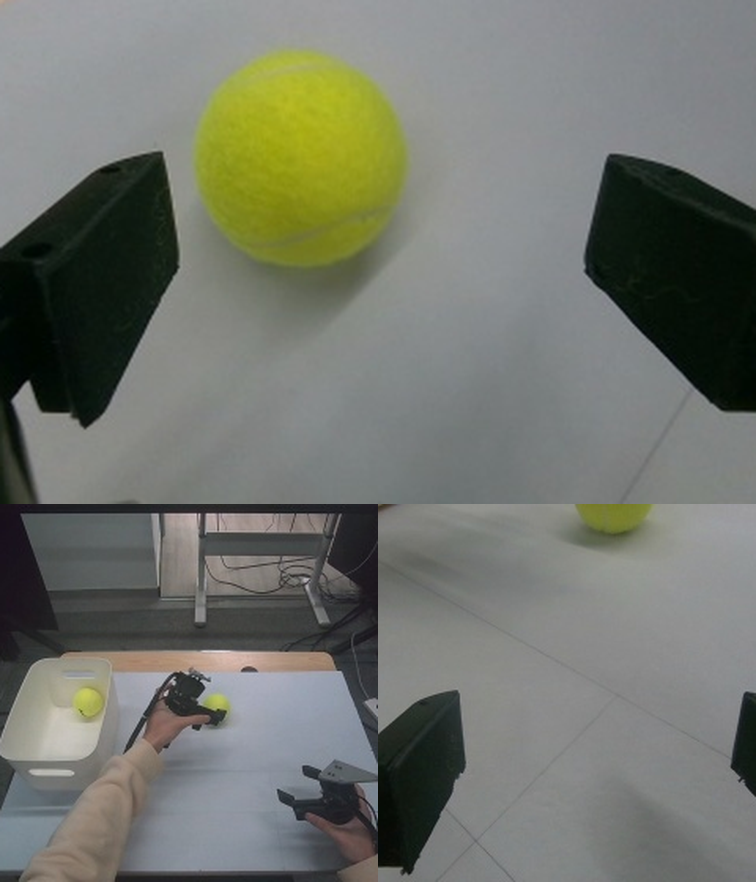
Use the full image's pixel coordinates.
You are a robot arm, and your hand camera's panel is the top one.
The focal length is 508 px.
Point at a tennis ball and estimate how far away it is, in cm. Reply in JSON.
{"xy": [302, 159], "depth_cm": 13.1}
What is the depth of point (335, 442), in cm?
16.1
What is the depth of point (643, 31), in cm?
25.3
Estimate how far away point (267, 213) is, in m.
0.14
